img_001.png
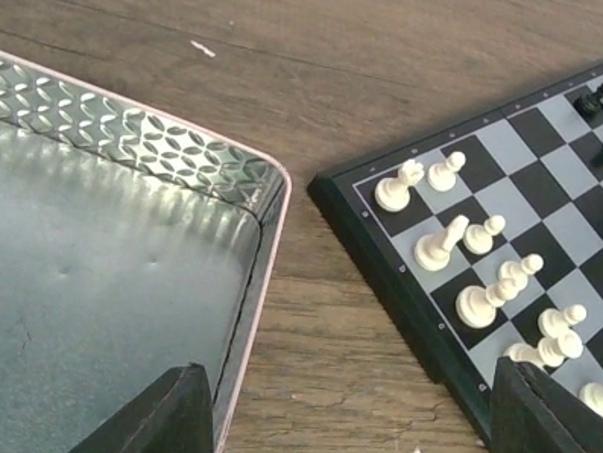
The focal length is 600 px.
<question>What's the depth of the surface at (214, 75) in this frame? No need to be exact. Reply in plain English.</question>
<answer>It's roughly 0.32 metres from the lens.</answer>
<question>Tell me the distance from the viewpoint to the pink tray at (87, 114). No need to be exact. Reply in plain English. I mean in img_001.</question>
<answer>Close to 0.25 metres.</answer>
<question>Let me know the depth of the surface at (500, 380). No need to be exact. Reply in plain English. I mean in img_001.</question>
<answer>It's 0.09 metres away.</answer>
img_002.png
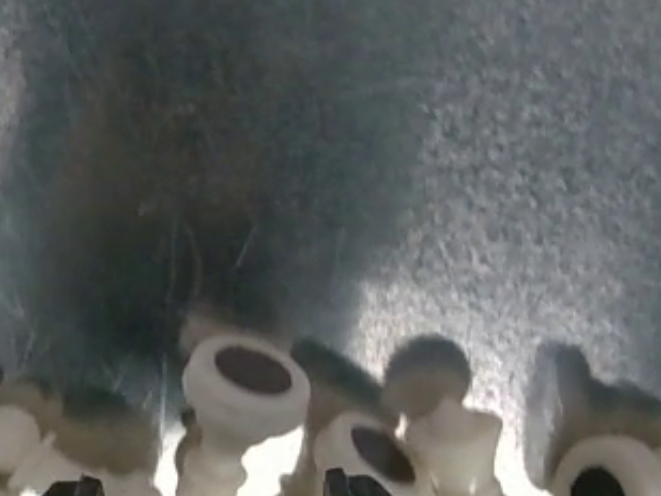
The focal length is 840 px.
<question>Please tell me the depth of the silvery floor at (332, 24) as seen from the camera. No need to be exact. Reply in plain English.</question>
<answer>That's 0.11 metres.</answer>
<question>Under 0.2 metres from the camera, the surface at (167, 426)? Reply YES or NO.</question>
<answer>YES</answer>
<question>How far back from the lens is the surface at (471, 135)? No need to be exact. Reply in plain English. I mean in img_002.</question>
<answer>Close to 0.11 metres.</answer>
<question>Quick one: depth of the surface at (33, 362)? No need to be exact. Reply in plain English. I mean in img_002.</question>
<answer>About 0.11 metres from the camera.</answer>
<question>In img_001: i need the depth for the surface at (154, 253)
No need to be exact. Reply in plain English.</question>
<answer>Looks like 0.26 metres.</answer>
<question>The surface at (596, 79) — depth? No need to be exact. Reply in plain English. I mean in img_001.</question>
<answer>It's 0.41 metres away.</answer>
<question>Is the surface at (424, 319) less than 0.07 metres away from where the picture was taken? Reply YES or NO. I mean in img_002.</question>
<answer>NO</answer>
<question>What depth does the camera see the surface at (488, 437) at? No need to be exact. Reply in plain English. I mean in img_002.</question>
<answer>Approximately 0.12 metres.</answer>
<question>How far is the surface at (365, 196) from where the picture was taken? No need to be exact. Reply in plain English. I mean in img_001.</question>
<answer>Roughly 0.29 metres.</answer>
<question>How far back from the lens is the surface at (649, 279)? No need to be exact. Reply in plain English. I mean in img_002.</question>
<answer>Estimated at 0.12 metres.</answer>
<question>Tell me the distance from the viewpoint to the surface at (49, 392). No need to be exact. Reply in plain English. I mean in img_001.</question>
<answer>0.23 metres.</answer>
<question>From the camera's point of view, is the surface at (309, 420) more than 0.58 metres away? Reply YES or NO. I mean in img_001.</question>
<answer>NO</answer>
